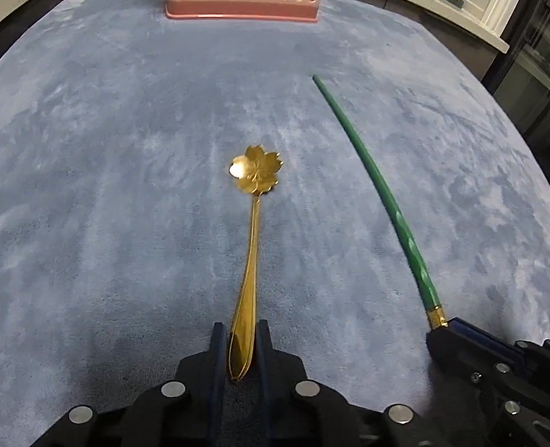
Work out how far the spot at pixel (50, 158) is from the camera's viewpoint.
15.2 centimetres
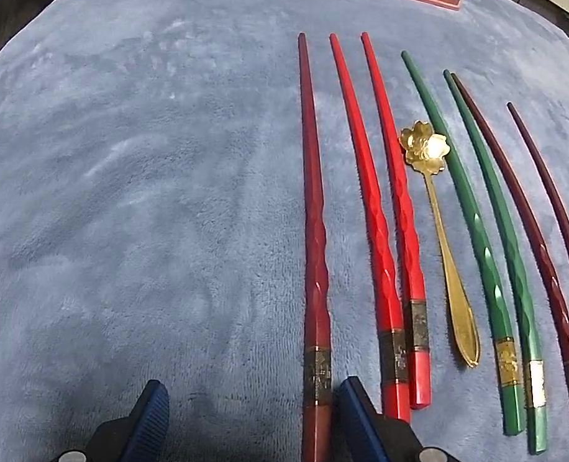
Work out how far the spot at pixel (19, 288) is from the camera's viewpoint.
12.1 centimetres
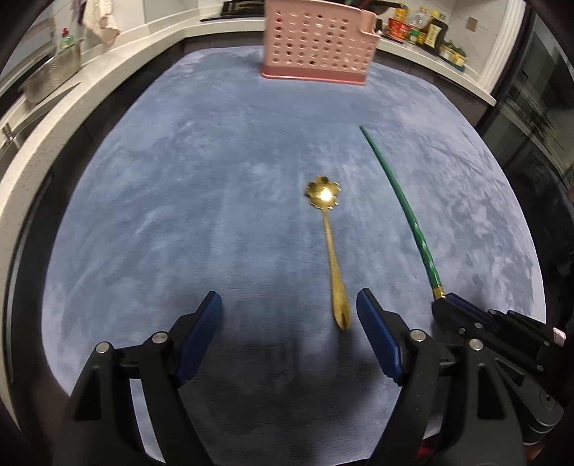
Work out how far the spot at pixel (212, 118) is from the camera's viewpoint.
22.9 centimetres
